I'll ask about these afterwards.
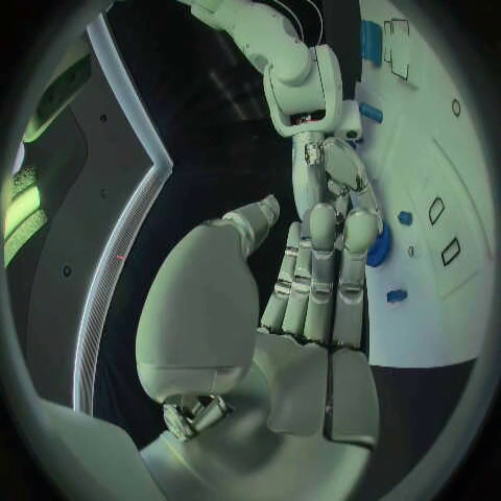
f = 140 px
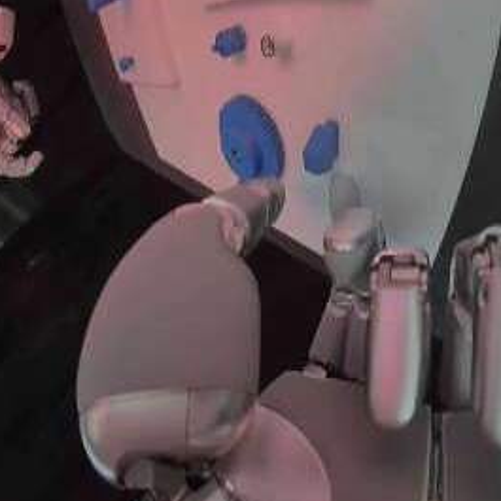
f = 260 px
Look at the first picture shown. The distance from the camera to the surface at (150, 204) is 0.93 m.
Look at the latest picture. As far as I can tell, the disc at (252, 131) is 0.16 m from the camera.
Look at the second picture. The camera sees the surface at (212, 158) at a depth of 0.25 m.
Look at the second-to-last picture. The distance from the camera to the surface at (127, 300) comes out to 0.72 m.
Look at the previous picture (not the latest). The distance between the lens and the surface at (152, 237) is 0.85 m.
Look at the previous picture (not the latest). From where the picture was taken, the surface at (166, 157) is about 0.97 m away.
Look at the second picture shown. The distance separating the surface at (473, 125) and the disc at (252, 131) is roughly 0.13 m.
